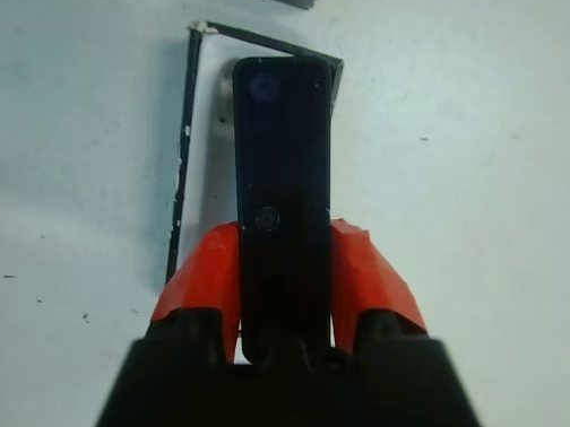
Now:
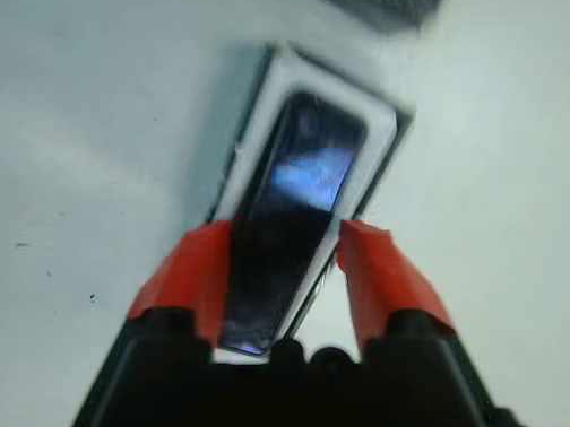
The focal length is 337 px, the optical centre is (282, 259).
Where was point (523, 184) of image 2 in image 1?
[476, 117]
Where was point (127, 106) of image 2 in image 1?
[79, 121]
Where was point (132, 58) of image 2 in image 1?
[75, 75]
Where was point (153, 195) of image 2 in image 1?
[121, 202]
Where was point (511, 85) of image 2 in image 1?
[435, 24]
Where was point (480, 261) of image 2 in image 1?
[458, 204]
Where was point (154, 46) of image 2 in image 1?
[93, 61]
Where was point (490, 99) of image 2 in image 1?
[418, 42]
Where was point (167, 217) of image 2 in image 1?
[139, 220]
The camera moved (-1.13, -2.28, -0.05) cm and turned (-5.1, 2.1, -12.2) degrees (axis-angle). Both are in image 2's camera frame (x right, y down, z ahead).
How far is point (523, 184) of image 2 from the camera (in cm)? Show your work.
Same point in image 1: (476, 117)
Lens distortion: small
With the camera's turn undone = (476, 117) rotated by (5.1, -2.1, 12.2) degrees = (496, 129)
Shift in y = 129 − 184 = -55 px
Pixels from centre = 129 − 259 = -130 px
Depth = (focal length × move down − pixels from centre × move ahead) ÷ shift = (337 × (-2.28) − (-130) × (-0.05)) ÷ (-55) = (-768.36 − 6.5) ÷ (-55) = -774.86 ÷ (-55) = 14.1 cm
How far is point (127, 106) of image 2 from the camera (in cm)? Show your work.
Same point in image 1: (79, 121)
Lens distortion: small
With the camera's turn undone = (79, 121) rotated by (5.1, -2.1, 12.2) degrees = (91, 36)
Shift in y = 36 − 106 = -70 px
Pixels from centre = 36 − 259 = -223 px
Depth = (focal length × move down − pixels from centre × move ahead) ÷ shift = (337 × (-2.28) − (-223) × (-0.05)) ÷ (-70) = (-768.36 − 11.15) ÷ (-70) = -779.51 ÷ (-70) = 11.1 cm
